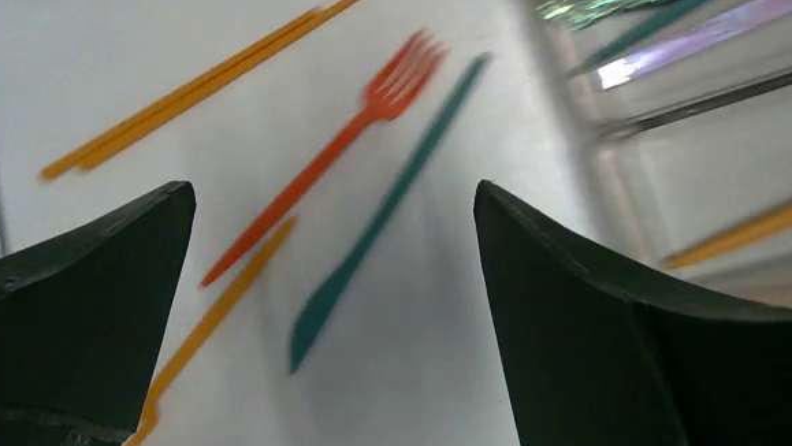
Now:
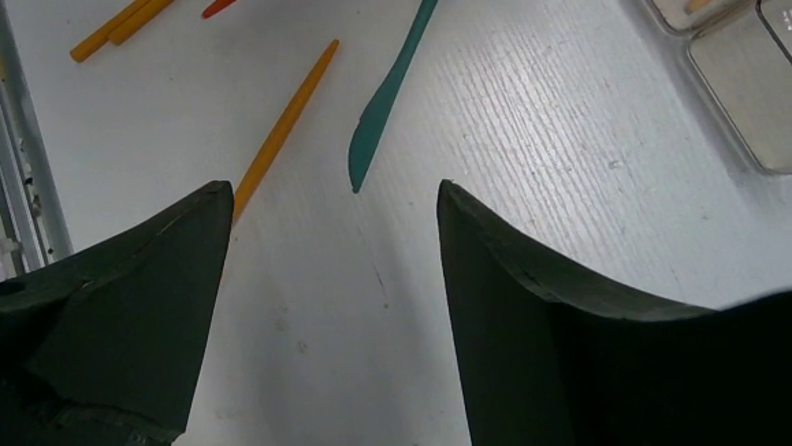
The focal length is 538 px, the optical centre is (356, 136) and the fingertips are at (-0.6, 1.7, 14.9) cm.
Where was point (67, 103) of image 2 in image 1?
[35, 215]
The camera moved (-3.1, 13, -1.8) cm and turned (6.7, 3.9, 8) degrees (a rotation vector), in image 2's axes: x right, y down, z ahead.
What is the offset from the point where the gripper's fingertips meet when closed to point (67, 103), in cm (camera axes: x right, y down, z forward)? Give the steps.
Match in image 1: (35, 215)
Lens distortion: small
Corrected for the turn = (35, 215) rotated by (-6.7, -3.9, -8) degrees = (-8, 336)
Disparity in y = 336 - 103 = 233 px
Pixels from centre = 336 - 136 = 200 px
Depth = (focal length · move down - pixels from centre · move ahead) / disparity = (538 · 13 - 200 · (-1.8)) / 233 = (6994 - (-360)) / 233 = 7354 / 233 = 31.6 cm
Right of the camera ≈ -17.2 cm
Down from the camera ≈ -2.0 cm
From the fingertips = (right, down, depth) - fingertips = (-17.2, -2.0, 31.6) - (-0.6, 1.7, 14.9) = (-16.6, -3.7, 16.7) cm
Between the fingers? no
